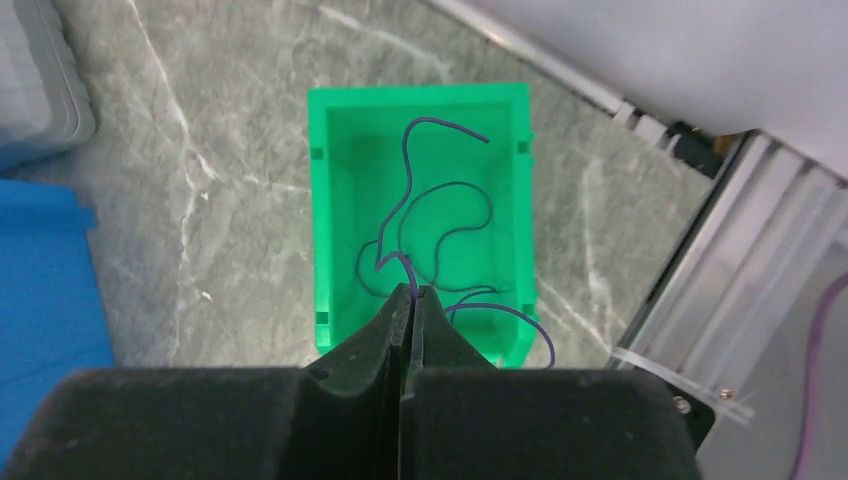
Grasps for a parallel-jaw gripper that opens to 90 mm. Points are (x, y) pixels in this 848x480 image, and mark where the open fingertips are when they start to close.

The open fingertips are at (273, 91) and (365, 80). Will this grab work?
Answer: No

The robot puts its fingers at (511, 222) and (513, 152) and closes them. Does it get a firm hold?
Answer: No

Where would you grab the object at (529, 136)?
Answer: [[477, 190], [546, 184]]

